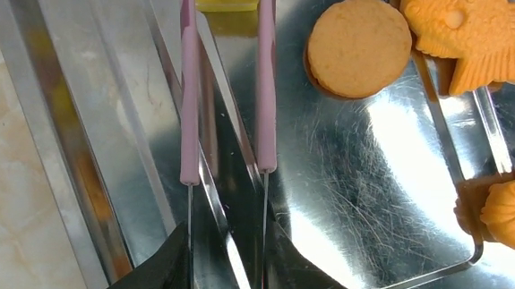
(1) Would turning the camera to the right make the tray at <372, 200> drift toward the edge of the frame?
1) yes
2) no
Solution: 2
(2) Dragging the round biscuit to the left in the image: away from the centre or toward the centre?
1) away from the centre
2) toward the centre
Solution: 2
(3) Starting at the middle of the photo, does the path to the round biscuit head away from or towards the left border?
1) towards
2) away from
Solution: 2
(4) To push the tray at <372, 200> aside, should the gripper travel along the left or right part of the frame?
1) left
2) right
Solution: 2
